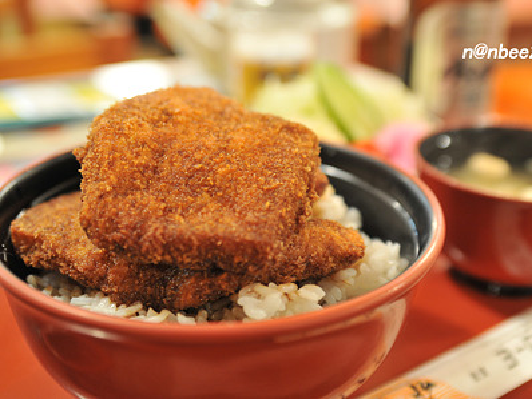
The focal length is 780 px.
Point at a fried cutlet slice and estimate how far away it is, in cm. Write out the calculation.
Pixel: (158, 283)
Edges: (16, 251), (348, 264)
Apparent size = sqrt((348 - 16)**2 + (264 - 251)**2) = 332 px
True size ~ 10.5 cm
Distance = focal length * true size / apparent size = 780 * 10.5 / 332 = 24.7 cm
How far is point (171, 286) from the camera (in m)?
0.24
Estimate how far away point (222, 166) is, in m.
0.25
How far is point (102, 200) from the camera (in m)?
0.23
